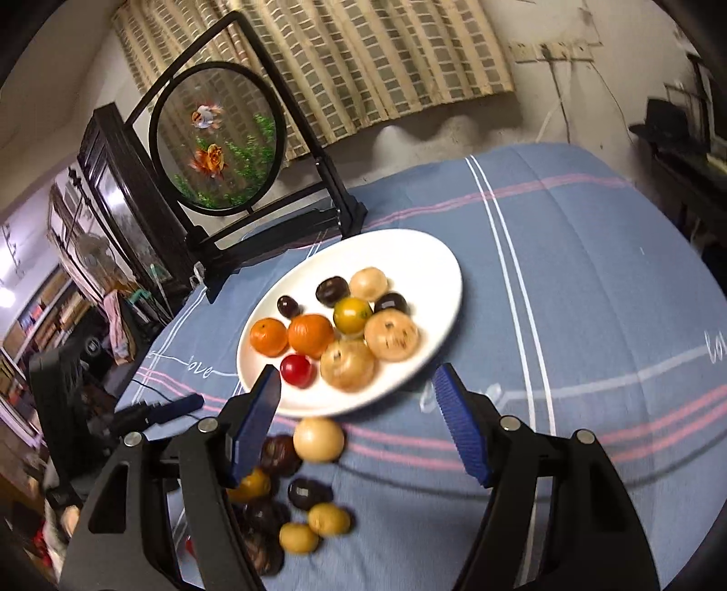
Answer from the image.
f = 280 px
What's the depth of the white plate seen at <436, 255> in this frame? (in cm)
Approximately 28.0 centimeters

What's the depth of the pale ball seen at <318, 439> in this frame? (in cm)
Approximately 18.3 centimeters

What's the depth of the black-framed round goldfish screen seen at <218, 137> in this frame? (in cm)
Approximately 37.6 centimeters

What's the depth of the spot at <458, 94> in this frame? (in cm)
Approximately 62.1 centimeters

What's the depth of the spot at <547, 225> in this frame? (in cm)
Approximately 25.0 centimeters

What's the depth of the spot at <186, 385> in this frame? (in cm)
Approximately 34.3 centimeters

